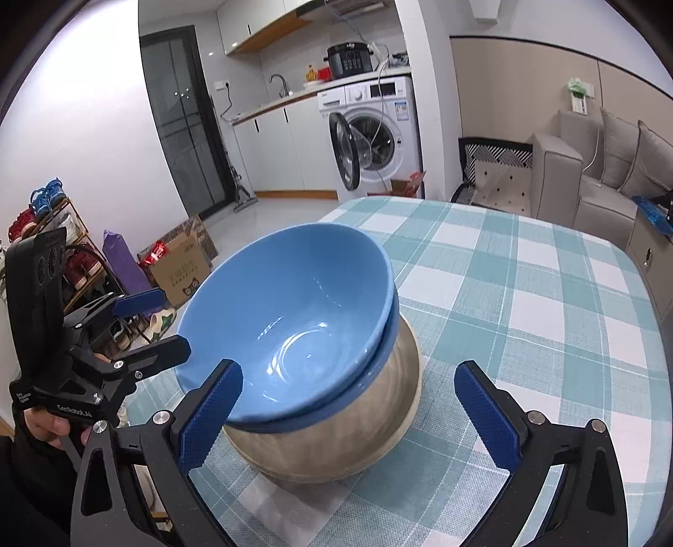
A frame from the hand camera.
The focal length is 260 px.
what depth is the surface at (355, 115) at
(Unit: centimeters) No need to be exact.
123 cm

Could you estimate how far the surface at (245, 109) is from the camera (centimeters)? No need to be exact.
197 cm

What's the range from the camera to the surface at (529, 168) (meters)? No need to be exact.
1.28 m

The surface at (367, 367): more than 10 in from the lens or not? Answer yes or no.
no

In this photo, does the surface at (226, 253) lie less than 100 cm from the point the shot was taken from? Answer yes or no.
no

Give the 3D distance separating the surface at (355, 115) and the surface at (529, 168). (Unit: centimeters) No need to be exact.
120 cm

